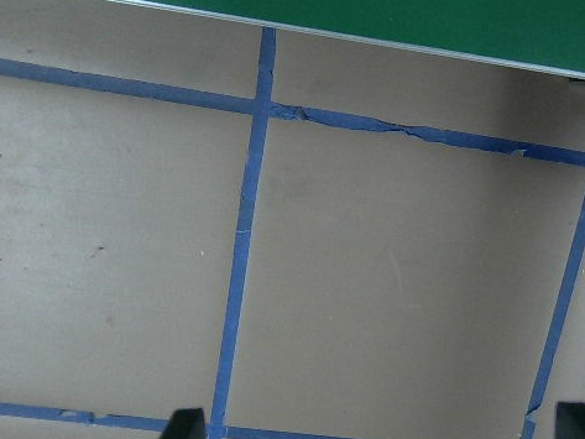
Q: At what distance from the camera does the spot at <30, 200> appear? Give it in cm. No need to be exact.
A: Approx. 40 cm.
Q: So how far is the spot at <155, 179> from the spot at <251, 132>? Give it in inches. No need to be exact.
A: Approx. 3 in.
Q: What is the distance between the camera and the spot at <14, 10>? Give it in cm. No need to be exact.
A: Approx. 37 cm.
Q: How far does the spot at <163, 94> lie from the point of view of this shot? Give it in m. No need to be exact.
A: Approx. 0.38 m.
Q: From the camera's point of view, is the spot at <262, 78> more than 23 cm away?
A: Yes.
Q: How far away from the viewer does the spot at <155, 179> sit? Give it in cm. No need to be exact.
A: Approx. 39 cm.
